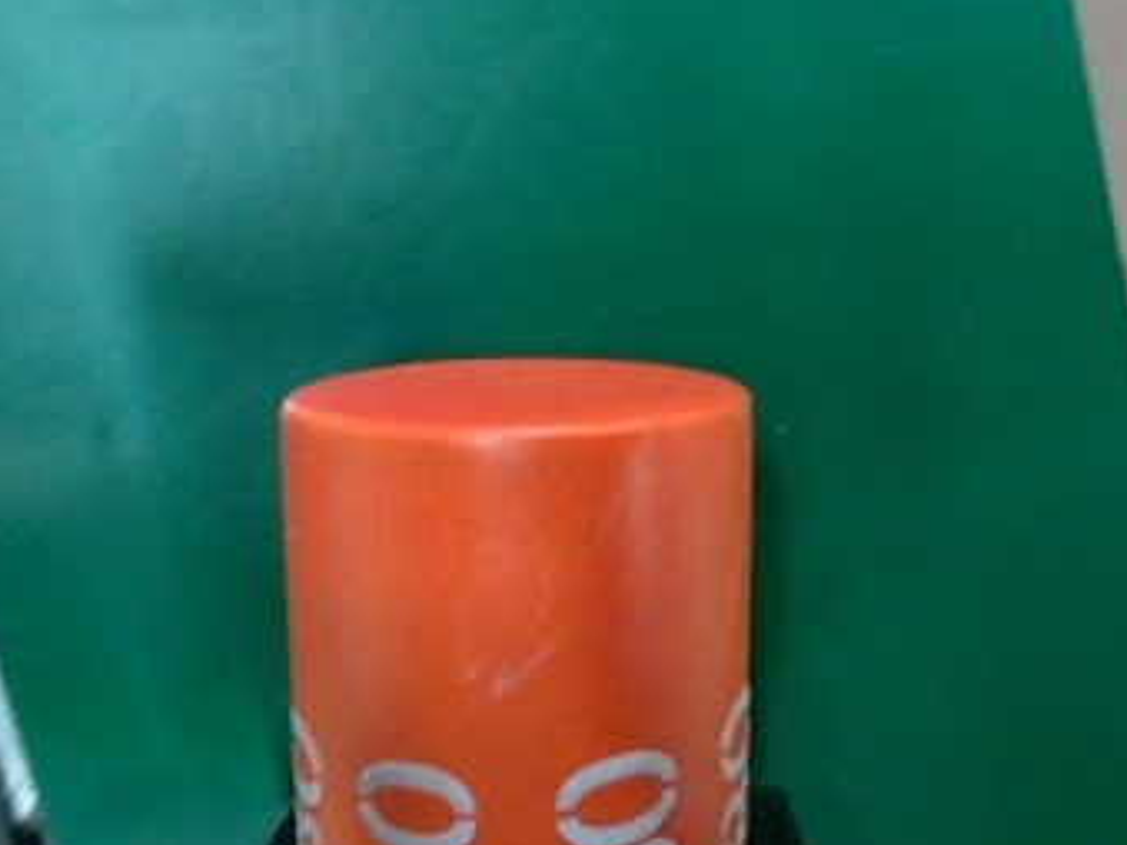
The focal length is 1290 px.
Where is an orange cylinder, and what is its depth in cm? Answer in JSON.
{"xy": [516, 660], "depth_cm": 10.7}
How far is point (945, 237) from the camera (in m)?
0.16
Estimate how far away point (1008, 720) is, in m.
0.17
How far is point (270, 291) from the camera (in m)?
0.15
